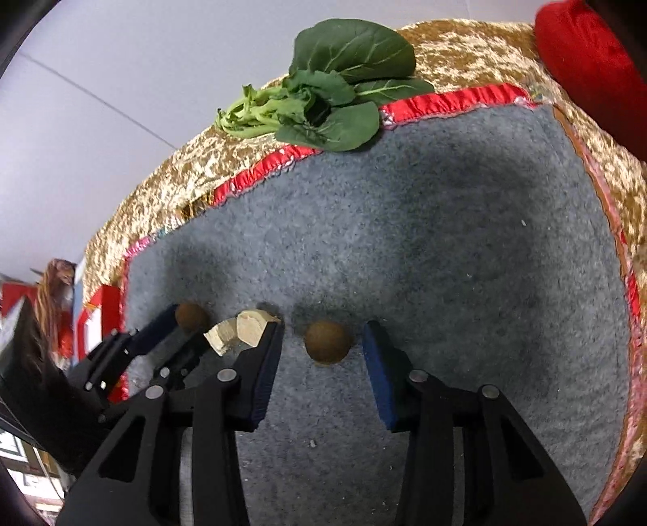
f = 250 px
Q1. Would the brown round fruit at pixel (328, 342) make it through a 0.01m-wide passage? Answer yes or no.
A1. no

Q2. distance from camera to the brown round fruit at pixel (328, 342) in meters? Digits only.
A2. 0.109

